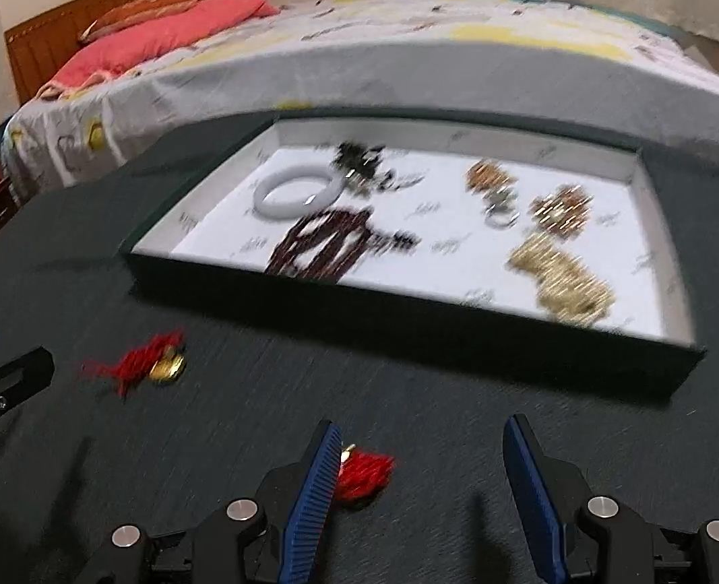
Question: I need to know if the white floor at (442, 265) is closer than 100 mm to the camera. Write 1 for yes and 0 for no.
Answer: 0

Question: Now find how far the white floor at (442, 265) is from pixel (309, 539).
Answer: Straight line: 176 mm.

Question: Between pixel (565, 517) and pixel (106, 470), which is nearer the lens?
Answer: pixel (565, 517)

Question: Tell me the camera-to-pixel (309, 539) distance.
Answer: Looks like 79 mm.

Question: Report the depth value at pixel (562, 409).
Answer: The depth is 157 mm.

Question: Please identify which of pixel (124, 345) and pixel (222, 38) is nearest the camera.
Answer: The closer one is pixel (124, 345).

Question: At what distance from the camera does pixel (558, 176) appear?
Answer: Its depth is about 291 mm.

